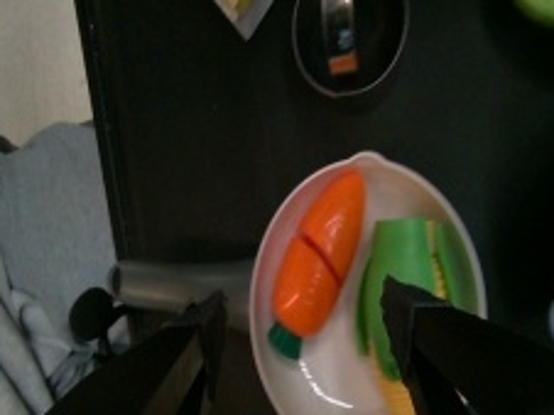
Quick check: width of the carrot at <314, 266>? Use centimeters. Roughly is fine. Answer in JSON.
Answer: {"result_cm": 3}
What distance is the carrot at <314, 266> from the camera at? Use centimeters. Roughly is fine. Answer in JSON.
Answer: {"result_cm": 21}
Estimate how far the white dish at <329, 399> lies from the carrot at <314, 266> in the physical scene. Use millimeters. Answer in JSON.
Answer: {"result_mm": 61}
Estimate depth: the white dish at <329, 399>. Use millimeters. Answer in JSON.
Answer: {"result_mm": 227}
